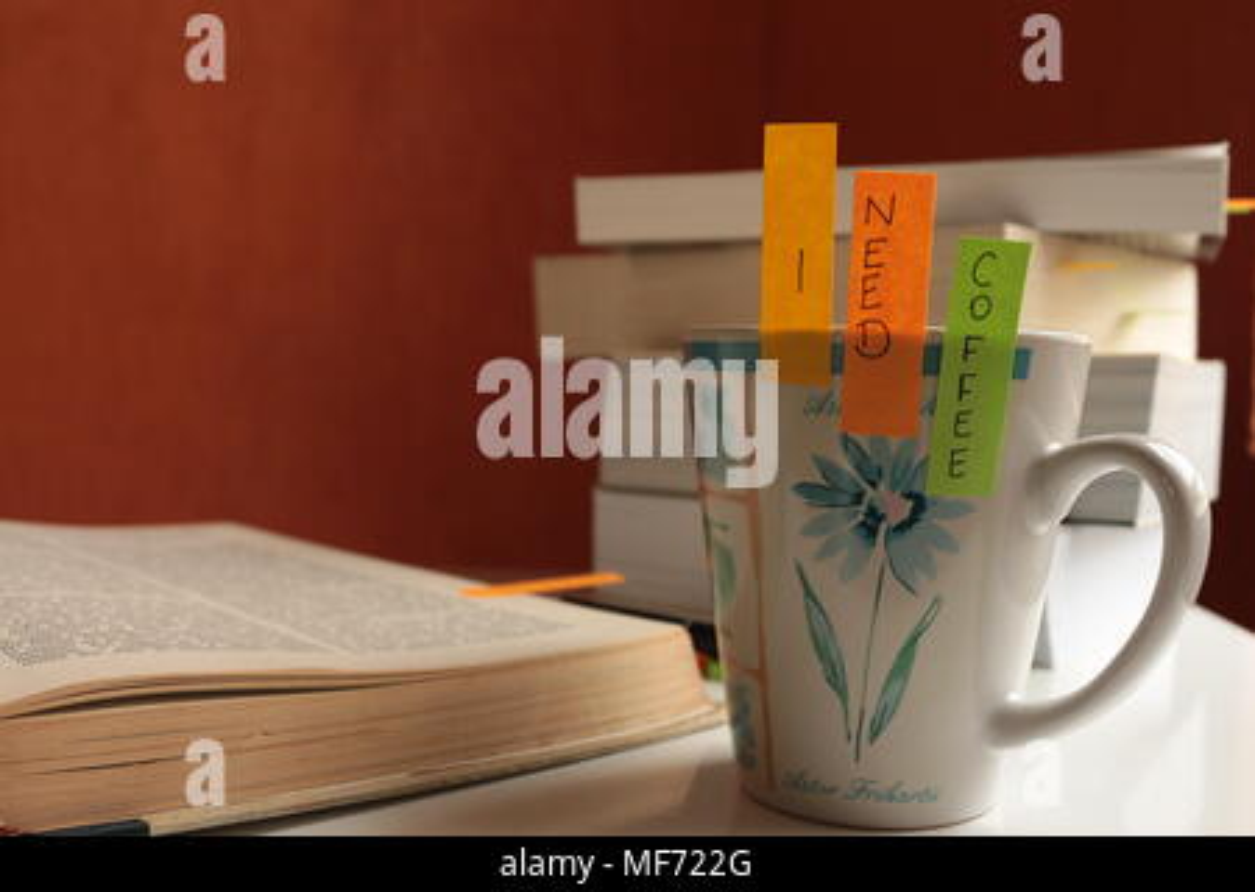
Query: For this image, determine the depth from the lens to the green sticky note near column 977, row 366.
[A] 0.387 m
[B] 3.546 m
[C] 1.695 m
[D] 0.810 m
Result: [A] 0.387 m
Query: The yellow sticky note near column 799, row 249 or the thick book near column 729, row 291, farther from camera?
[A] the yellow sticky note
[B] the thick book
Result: [B] the thick book
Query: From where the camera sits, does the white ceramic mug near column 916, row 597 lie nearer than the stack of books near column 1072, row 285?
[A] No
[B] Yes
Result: [B] Yes
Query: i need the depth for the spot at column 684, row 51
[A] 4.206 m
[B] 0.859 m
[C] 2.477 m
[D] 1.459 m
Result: [B] 0.859 m
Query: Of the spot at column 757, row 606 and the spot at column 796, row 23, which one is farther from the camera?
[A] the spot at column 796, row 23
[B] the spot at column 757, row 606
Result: [A] the spot at column 796, row 23
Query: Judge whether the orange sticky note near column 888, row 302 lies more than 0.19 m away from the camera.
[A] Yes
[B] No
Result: [A] Yes
